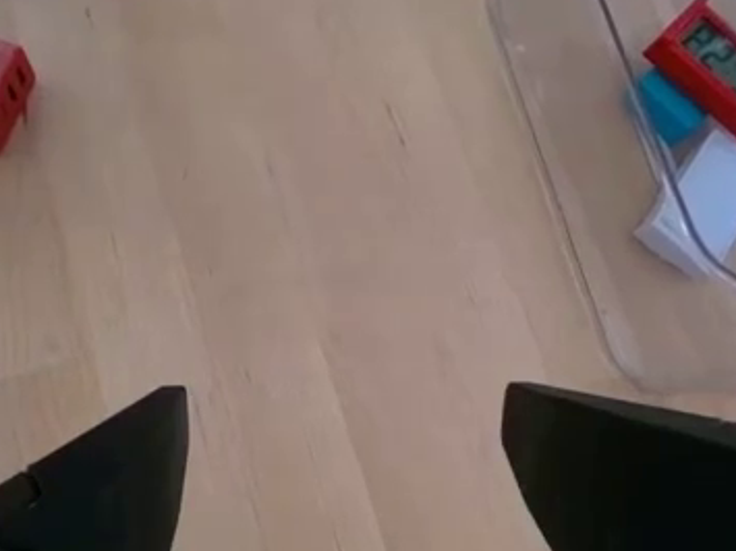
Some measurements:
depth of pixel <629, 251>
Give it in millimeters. 335
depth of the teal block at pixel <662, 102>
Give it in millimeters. 343
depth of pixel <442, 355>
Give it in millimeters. 302
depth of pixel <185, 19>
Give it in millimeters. 324
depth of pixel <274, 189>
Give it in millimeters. 308
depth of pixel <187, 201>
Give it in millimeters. 298
